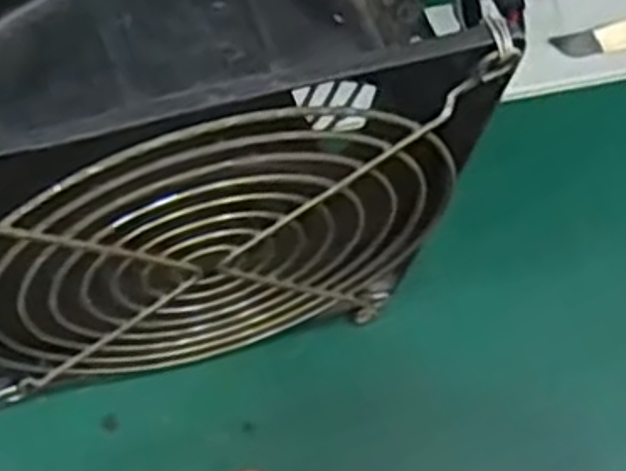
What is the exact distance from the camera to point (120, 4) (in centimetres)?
16.7

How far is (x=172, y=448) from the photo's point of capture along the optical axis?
0.821 feet

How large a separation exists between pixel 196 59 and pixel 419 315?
0.479 ft

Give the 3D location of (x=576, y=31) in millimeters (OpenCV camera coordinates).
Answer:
(87, -68, 336)

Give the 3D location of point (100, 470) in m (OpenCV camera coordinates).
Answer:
(-0.057, 0.063, 0.246)

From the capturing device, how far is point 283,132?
0.555 ft

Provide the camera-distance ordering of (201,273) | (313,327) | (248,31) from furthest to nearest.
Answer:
1. (313,327)
2. (201,273)
3. (248,31)

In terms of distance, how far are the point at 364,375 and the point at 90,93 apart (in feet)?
0.47

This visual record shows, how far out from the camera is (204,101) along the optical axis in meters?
0.16

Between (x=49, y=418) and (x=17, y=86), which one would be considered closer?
(x=17, y=86)

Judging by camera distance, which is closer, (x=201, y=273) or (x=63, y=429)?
(x=201, y=273)

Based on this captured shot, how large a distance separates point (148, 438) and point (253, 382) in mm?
33

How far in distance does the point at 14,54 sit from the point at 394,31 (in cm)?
7.4

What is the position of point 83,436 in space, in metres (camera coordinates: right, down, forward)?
(-0.063, 0.055, 0.249)

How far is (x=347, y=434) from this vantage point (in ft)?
0.89

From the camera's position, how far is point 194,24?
167mm

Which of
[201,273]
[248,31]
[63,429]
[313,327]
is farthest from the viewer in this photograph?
[313,327]

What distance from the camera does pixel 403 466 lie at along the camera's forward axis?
27.2 cm

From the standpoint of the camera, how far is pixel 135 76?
16.1 cm

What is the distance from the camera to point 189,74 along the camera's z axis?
16.2cm

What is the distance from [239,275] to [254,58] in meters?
0.07

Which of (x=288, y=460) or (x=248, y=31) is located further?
(x=288, y=460)

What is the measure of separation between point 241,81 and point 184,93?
0.01 meters
